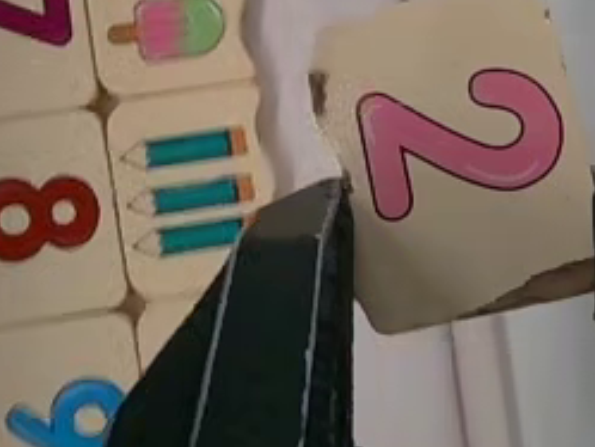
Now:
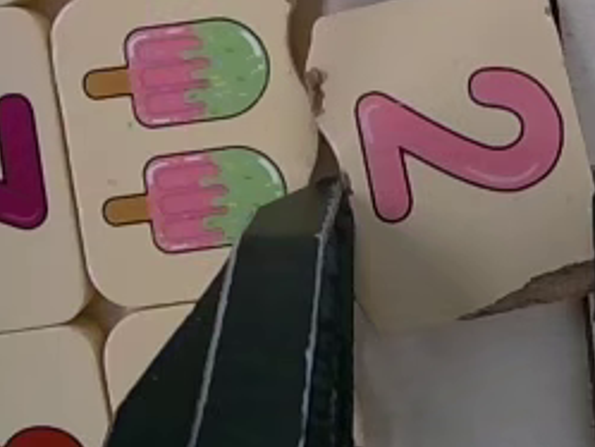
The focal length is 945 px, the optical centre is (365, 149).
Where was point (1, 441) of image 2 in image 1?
[38, 186]
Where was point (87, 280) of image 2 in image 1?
[97, 80]
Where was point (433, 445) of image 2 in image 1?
hidden
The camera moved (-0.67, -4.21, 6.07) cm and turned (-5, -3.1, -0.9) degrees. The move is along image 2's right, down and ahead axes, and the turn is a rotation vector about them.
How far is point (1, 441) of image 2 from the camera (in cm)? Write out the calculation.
Same point in image 1: (38, 186)
Lens distortion: small
Without the rotation = (38, 186) rotated by (5, 3.1, 0.9) degrees = (94, 99)
Disparity in y = 99 - 441 = -342 px
Pixels from centre = 99 - 149 = -50 px
Depth = (focal length * move down - pixels from centre * move ahead) / disparity = (945 * (-4.21) - (-50) * 6.07) / (-342) = (-3978.45 - (-303.5)) / (-342) = -3674.95 / (-342) = 10.7 cm
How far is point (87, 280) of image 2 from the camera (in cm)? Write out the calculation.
Same point in image 1: (97, 80)
Lens distortion: small
Without the rotation = (97, 80) rotated by (5, 3.1, 0.9) degrees = (151, -6)
Disparity in y = -6 - 280 = -286 px
Pixels from centre = -6 - 149 = -155 px
Depth = (focal length * move down - pixels from centre * move ahead) / disparity = (945 * (-4.21) - (-155) * 6.07) / (-286) = (-3978.45 - (-940.85)) / (-286) = -3037.6 / (-286) = 10.6 cm
